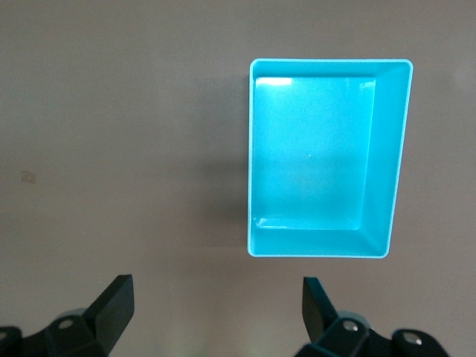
Find the gripper displacement, left-right and up-down in the camera view, that aligns it with the blue box at (x=328, y=118). I need it in centimeters. Roughly is fine. Spell it out.
=> Eighteen centimetres to the right, thirteen centimetres up.
Given the gripper's current pointing direction, how far ahead of the fingertips is the blue box at (x=328, y=118)? I need it in centimeters. Roughly is fine. Spell it out.
=> Thirty-eight centimetres.
